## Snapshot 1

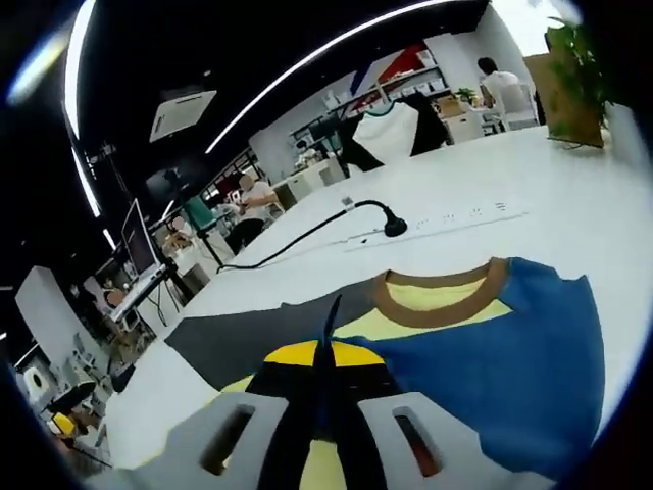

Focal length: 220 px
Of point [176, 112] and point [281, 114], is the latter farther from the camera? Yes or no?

Yes

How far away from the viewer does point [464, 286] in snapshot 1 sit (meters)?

Maybe 0.16 metres.

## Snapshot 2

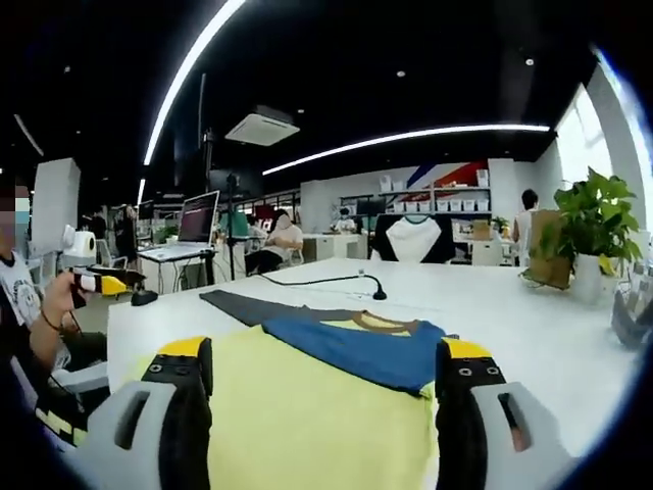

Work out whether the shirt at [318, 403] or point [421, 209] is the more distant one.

Point [421, 209] is more distant.

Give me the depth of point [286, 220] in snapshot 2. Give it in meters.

Depth: 2.86 metres.

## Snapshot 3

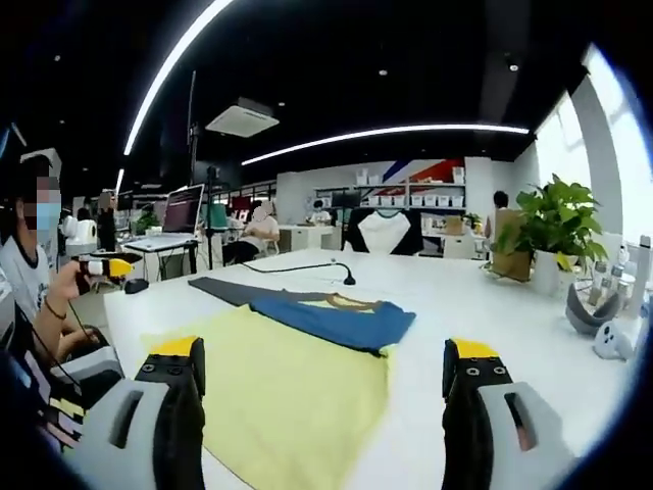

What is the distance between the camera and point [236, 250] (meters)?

Around 2.53 metres.

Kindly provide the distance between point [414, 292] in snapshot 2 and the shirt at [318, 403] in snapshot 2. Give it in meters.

It's about 0.47 metres.

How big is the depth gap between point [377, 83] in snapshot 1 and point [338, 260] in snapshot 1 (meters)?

About 3.32 metres further away.

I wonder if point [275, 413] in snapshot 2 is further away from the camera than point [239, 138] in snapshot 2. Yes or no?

No

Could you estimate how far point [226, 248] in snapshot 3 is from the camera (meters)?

About 2.49 metres.

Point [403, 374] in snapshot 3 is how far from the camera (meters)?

I'd estimate 0.23 metres.

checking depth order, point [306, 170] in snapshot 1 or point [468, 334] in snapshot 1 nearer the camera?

Point [468, 334] in snapshot 1 is in front.

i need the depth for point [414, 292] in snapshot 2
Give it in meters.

Close to 0.57 metres.

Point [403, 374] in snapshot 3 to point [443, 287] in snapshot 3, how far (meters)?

Close to 0.42 metres.

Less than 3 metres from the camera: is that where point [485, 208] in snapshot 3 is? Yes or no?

No

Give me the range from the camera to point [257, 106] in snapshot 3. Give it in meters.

2.58 metres from the camera.

